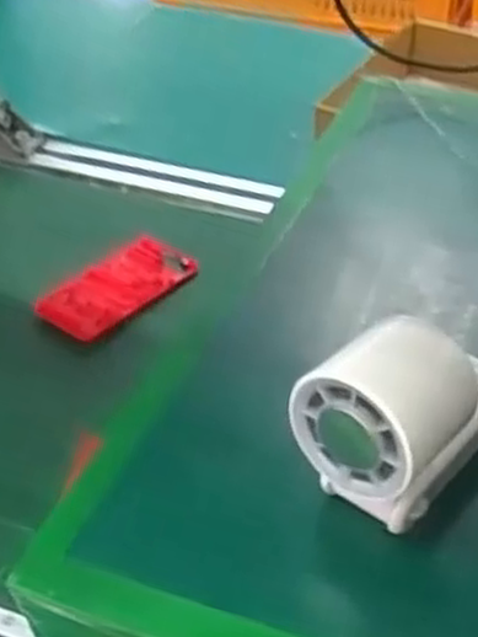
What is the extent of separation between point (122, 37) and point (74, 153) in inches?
16.48

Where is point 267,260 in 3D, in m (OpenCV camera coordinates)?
(0.019, -0.035, 0.588)

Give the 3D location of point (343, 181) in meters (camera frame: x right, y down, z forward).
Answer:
(0.071, -0.090, 0.626)

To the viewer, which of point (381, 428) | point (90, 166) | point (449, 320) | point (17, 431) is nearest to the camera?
point (381, 428)

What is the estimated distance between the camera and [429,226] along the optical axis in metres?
0.591

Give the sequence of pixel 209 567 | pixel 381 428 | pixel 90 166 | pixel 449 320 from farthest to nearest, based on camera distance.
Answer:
pixel 90 166 → pixel 449 320 → pixel 209 567 → pixel 381 428

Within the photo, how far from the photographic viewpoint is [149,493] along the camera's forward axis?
0.451 metres

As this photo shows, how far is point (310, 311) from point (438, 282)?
0.080 meters

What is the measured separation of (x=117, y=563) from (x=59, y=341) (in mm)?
296

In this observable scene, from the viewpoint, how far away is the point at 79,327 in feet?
2.274

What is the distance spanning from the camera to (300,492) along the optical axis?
440mm

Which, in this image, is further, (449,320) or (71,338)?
(71,338)

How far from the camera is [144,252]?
0.753 metres

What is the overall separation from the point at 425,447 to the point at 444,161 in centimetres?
31.8

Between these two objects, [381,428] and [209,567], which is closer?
[381,428]

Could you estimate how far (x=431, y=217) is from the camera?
59.7 centimetres

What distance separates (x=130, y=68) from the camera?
124.7 centimetres

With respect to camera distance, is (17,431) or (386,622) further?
(17,431)

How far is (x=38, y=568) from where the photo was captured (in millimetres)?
416

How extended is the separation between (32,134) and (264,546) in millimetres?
580

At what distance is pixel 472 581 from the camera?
39.6cm

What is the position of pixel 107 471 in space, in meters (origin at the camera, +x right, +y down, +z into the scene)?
(-0.066, 0.078, 0.464)
